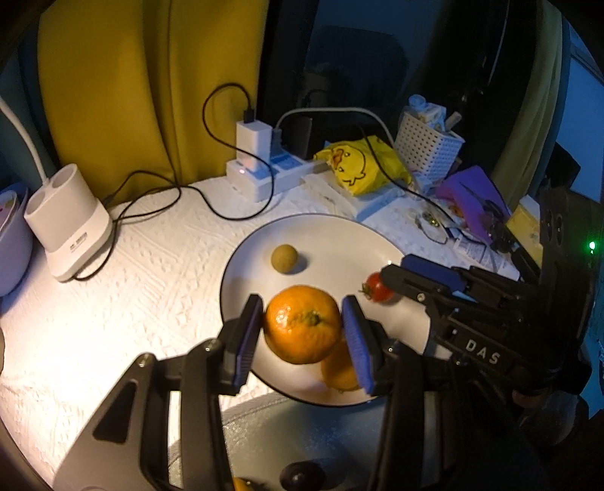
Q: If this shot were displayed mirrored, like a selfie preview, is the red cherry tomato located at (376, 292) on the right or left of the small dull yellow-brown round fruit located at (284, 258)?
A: left
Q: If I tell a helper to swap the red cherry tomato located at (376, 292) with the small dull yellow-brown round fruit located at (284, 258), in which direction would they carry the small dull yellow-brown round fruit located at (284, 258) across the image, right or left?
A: right
